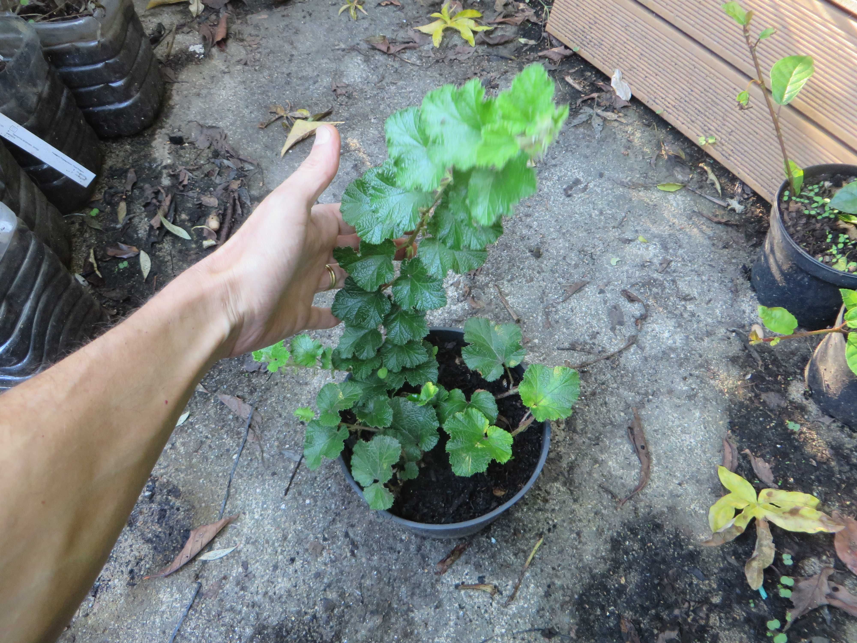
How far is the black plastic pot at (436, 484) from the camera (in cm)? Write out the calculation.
Edge pixels: (462, 331), (409, 528)
Physical size ≈ 14.5 cm
Size in pixels = √((462 - 409)² + (528 - 331)²) = 204 px
Focal length ≈ 670 px
Depth = focal length × physical size / size in pixels = 670 × 14.5 / 204 = 47.6 cm
